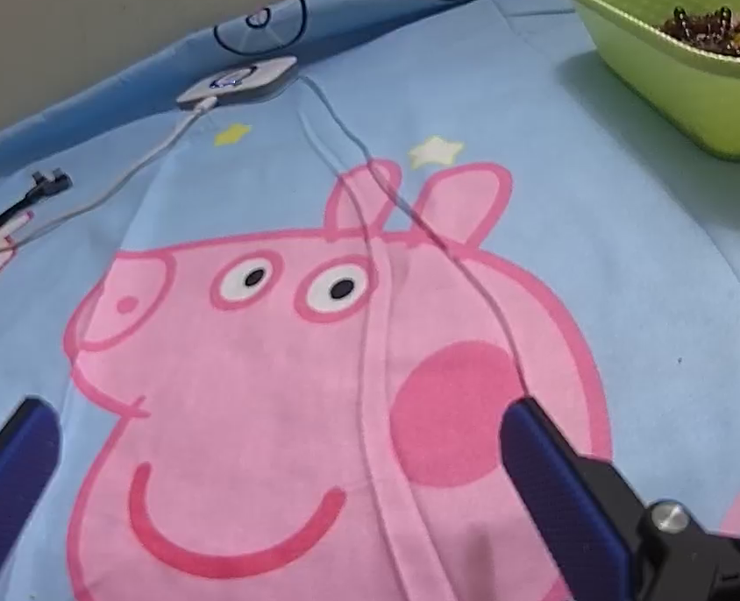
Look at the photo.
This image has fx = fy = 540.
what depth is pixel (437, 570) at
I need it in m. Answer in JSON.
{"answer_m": 0.126}
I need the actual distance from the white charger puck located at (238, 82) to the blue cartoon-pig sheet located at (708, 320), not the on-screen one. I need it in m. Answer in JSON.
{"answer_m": 0.351}
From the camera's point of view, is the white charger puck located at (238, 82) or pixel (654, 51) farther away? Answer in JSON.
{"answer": "white charger puck located at (238, 82)"}
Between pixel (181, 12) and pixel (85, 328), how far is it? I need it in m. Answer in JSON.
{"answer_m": 0.301}
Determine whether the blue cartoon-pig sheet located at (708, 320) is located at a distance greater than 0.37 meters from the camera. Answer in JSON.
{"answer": false}
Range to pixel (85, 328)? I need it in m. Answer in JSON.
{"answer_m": 0.234}
